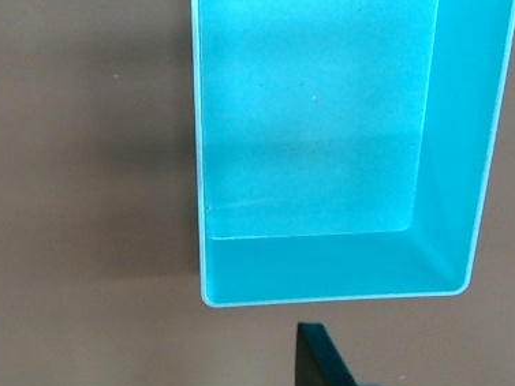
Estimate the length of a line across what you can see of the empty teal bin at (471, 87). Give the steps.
Physical size ≈ 25.7 cm
Edges: (196, 114), (500, 103)
Size in pixels = sqrt((500 - 196)^2 + (114 - 103)^2) = 304 px
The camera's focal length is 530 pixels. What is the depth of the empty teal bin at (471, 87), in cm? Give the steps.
Depth = focal length * physical size / size in pixels = 530 * 25.7 / 304 = 44.8 cm
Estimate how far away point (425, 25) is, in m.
0.49
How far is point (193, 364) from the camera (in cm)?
61.8
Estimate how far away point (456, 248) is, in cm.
47.6
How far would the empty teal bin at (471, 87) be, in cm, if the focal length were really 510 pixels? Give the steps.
Depth = focal length * physical size / size in pixels = 510 * 25.7 / 304 = 43.1 cm
